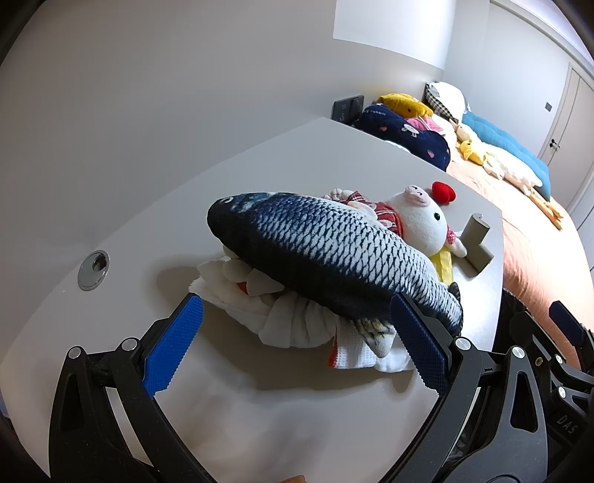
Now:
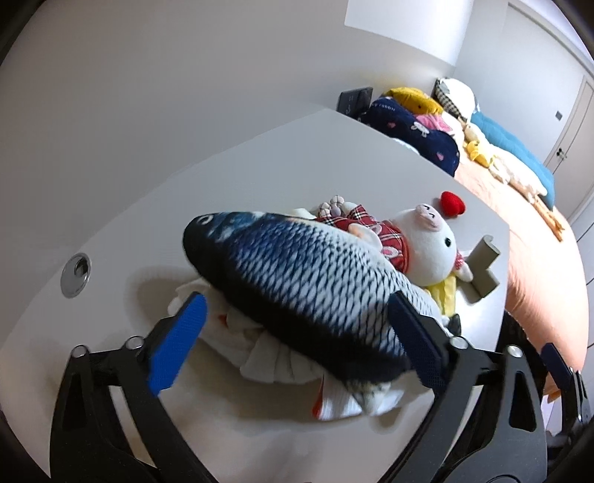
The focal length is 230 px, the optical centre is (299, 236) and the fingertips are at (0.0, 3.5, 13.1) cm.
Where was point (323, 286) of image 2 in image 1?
[330, 237]
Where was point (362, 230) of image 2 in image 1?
[360, 205]
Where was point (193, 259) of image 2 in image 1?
[217, 232]
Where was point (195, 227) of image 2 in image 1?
[219, 206]
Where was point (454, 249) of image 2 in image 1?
[444, 223]
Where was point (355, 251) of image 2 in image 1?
[353, 214]
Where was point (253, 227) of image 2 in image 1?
[269, 200]
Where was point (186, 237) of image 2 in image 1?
[210, 214]
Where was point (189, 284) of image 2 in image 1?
[210, 261]
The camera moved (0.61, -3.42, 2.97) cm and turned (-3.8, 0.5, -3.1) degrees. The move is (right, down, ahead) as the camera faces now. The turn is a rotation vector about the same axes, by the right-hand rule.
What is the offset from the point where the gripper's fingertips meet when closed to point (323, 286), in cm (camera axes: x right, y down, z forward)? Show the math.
Same point in image 1: (330, 237)
Lens distortion: small
Corrected for the turn = (330, 237) rotated by (3.8, -0.5, 3.1) degrees = (328, 223)
Shift in y = 223 − 286 = -63 px
Pixels from centre = 223 − 236 = -13 px
Depth = (focal length × move down − pixels from centre × move ahead) ÷ shift = (230 × (-3.42) − (-13) × 2.97) ÷ (-63) = (-786.6 − (-38.61)) ÷ (-63) = -747.99 ÷ (-63) = 11.9 cm
Right of the camera = (x − centre x) × depth ÷ focal length = (323 − 299) × 11.9 ÷ 230 = 1.2 cm
Down from the camera = (y − centre y) × depth ÷ focal length = (286 − 236) × 11.9 ÷ 230 = 2.6 cm
Offset = (right, down, depth) − fingertips = (1.2, 2.6, 11.9) − (0.0, 3.5, 13.1) = (1.2, -0.9, -1.2) cm
Between the fingers? maybe
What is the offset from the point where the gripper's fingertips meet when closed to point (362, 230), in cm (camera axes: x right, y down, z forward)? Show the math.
Same point in image 1: (360, 205)
Lens distortion: small
Corrected for the turn = (360, 205) rotated by (3.8, -0.5, 3.1) degrees = (361, 193)
Shift in y = 193 − 230 = -37 px
Pixels from centre = 193 − 236 = -43 px
Depth = (focal length × move down − pixels from centre × move ahead) ÷ shift = (230 × (-3.42) − (-43) × 2.97) ÷ (-37) = (-786.6 − (-127.71)) ÷ (-37) = -658.89 ÷ (-37) = 17.8 cm
Right of the camera = (x − centre x) × depth ÷ focal length = (362 − 299) × 17.8 ÷ 230 = 4.9 cm
Down from the camera = (y − centre y) × depth ÷ focal length = (230 − 236) × 17.8 ÷ 230 = -0.5 cm
Offset = (right, down, depth) − fingertips = (4.9, -0.5, 17.8) − (0.0, 3.5, 13.1) = (4.9, -4.0, 4.7) cm
Between the fingers? no
